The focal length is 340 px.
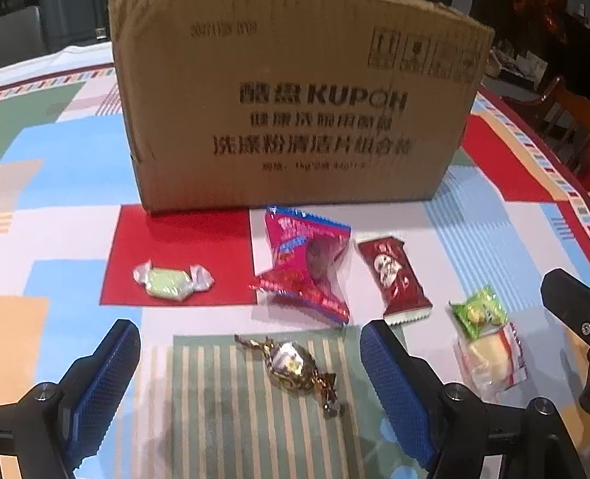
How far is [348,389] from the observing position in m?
0.17

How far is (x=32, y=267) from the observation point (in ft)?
0.59

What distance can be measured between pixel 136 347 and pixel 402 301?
146mm

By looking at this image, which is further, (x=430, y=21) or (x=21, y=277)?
(x=21, y=277)

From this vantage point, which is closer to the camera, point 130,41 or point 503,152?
point 130,41

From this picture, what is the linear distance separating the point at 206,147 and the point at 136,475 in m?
0.18

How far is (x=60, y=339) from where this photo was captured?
0.504ft

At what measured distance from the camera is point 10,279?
0.555ft

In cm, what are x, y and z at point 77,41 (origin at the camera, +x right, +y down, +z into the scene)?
(-96.6, -92.2, 111.3)

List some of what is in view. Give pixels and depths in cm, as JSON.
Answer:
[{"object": "green wrapped candy", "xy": [171, 281], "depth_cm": 18.3}, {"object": "red packet", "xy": [391, 275], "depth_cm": 19.6}, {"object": "pink packet", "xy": [306, 264], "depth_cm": 17.6}, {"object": "gold-foil candy", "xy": [292, 369], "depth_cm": 15.3}, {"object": "open cardboard box", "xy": [292, 92], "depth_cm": 17.2}]

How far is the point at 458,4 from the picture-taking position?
188.7cm

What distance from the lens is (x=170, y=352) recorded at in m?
0.16

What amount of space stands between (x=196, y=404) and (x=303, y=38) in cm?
19.2

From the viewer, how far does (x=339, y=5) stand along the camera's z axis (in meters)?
0.14

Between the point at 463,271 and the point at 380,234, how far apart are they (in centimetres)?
7.0

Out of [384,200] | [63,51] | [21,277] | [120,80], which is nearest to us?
[120,80]

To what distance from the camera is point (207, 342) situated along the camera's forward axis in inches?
6.74

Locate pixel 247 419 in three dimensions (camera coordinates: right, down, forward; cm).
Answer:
(-2.1, 8.9, 14.8)
